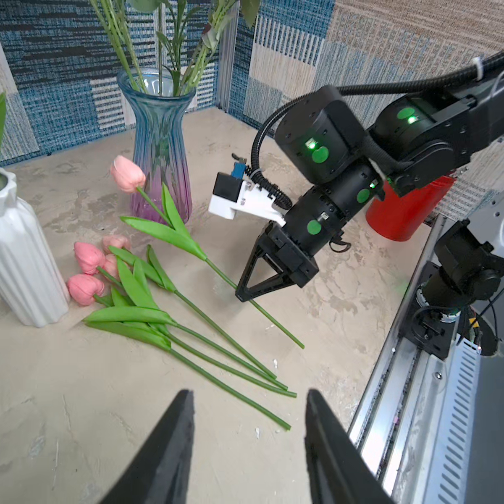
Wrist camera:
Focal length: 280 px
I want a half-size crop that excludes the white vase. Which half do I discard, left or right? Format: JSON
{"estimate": "left"}
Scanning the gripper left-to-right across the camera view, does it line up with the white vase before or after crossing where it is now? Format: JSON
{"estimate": "before"}
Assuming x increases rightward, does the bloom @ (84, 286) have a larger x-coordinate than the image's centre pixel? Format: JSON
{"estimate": "no"}
